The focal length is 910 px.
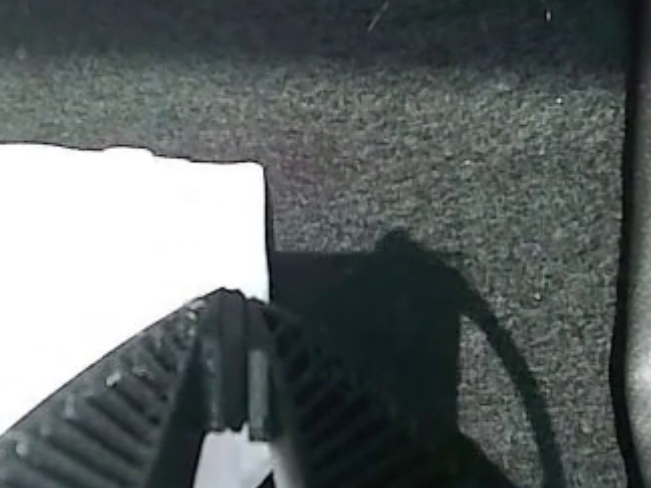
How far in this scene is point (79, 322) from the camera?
0.546ft

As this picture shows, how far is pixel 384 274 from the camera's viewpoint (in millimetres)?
172

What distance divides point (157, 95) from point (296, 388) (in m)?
0.069

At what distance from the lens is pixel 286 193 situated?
0.547 feet

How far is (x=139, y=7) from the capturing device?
0.156m

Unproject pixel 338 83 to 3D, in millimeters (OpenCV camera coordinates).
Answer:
(2, -29, 161)

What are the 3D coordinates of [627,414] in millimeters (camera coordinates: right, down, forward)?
(56, 32, 177)

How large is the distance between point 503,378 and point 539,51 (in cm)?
6.2

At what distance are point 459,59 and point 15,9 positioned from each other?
3.10 inches

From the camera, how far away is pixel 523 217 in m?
0.170

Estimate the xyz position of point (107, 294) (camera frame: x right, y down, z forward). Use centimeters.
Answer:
(-4.0, 0.9, 16.5)

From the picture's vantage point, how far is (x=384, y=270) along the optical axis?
172mm

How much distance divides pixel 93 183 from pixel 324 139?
1.66 inches

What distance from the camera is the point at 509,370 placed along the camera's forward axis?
17.9 cm

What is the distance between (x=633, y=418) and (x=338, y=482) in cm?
9.6

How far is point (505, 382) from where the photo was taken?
179mm

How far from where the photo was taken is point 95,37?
6.19 inches

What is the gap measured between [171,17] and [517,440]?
0.104 metres
